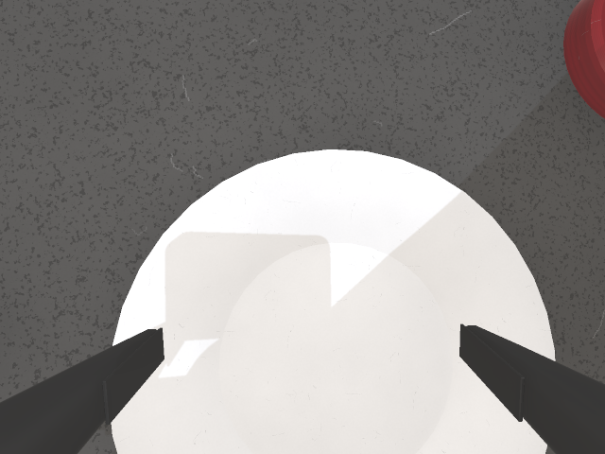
Give me the range from the camera to the spot at column 515, row 453. Use metres.
=> 0.158 meters
Depth of the plate at column 328, row 316 from the viewer, in metres?
=> 0.167 meters
i need the depth for the spot at column 395, row 16
Use metres.
=> 0.191 meters
What's the range from the camera to the spot at column 267, row 119, in metres?
=> 0.178 meters
Say the depth of the spot at column 244, row 281. Use metres.
=> 0.164 meters
distance from camera to the spot at column 509, row 304, in metres?
=> 0.166 meters
What distance separates the spot at column 267, row 288 from the camera, in metres?
=> 0.166 meters
Would you say the spot at column 368, row 78 sits under 0.12 meters away from the camera?
=> no
